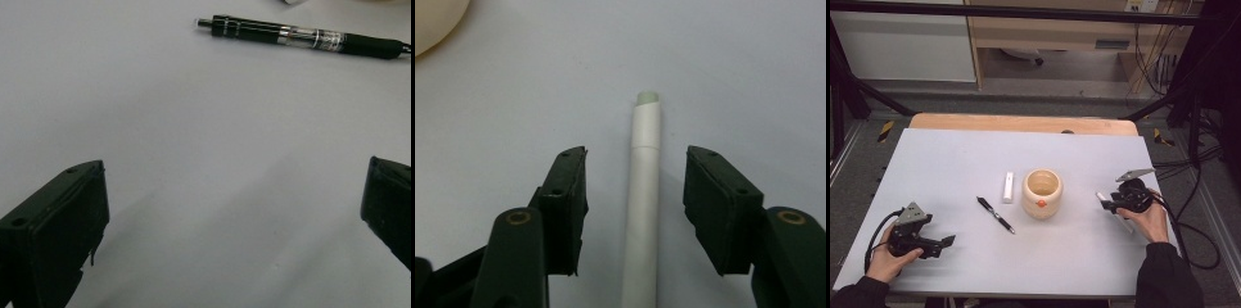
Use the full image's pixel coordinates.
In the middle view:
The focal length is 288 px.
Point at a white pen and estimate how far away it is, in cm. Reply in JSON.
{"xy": [643, 210], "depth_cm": 12.2}
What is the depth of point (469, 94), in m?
0.150
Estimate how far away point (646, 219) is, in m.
0.121
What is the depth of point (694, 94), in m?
0.143
